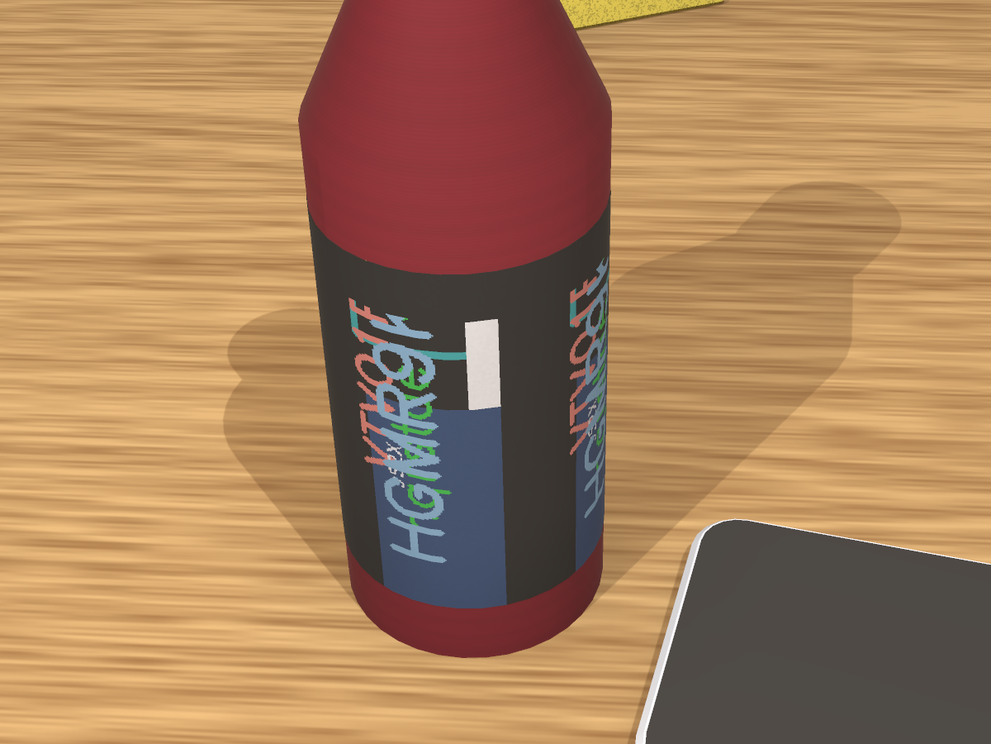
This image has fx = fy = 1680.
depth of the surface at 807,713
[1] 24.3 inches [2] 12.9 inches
[2]

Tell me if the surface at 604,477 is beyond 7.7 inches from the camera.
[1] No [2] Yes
[2]

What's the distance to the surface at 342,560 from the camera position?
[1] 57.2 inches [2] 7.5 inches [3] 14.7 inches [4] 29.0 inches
[3]

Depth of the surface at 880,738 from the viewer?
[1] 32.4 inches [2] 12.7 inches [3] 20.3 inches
[2]

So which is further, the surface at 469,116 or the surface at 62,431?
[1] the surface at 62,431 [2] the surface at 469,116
[1]

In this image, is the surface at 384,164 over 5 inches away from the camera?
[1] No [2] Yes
[2]

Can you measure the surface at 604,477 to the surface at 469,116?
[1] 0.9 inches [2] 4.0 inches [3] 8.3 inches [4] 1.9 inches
[2]

